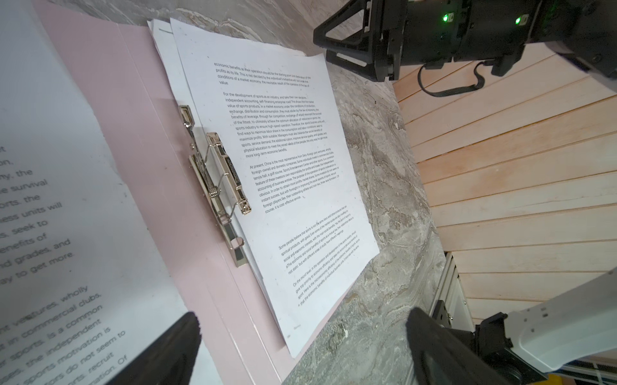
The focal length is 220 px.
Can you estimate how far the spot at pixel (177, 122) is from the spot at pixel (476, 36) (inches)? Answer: 11.3 inches.
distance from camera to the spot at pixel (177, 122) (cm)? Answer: 17.8 centimetres.
